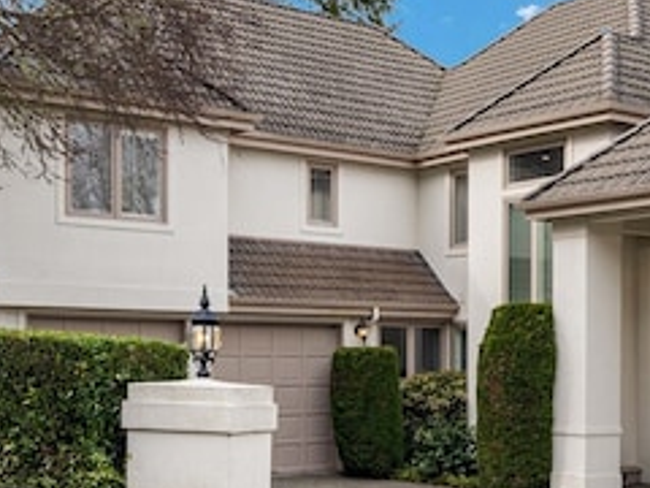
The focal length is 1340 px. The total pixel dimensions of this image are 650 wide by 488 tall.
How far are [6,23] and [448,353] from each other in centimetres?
984

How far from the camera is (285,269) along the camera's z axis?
809 inches

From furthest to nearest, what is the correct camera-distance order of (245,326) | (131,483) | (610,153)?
(245,326), (610,153), (131,483)

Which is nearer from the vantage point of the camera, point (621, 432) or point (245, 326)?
point (621, 432)

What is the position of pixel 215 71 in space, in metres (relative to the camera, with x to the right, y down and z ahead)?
(-1.40, -2.23, 17.54)

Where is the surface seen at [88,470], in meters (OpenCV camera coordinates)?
(-1.82, 1.76, 11.11)

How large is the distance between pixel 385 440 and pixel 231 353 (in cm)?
258

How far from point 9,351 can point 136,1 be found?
17.1 ft

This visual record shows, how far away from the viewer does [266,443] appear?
35.1ft

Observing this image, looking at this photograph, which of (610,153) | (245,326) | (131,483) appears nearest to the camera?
(131,483)

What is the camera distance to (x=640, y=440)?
17638mm

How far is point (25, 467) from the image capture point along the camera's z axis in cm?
1140

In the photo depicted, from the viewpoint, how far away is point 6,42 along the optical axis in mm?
14813

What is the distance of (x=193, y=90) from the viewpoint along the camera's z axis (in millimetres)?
18245

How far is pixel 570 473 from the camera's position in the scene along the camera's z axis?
1621 cm

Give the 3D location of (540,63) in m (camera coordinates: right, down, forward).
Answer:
(3.54, -2.97, 21.78)

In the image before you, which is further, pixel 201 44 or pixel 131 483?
pixel 201 44

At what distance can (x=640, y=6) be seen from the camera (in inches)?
816

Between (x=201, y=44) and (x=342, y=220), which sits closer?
(x=201, y=44)

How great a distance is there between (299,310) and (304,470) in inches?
92.4

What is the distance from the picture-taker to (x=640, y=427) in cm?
1765

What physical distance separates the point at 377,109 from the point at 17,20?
365 inches

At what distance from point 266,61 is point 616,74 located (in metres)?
6.76
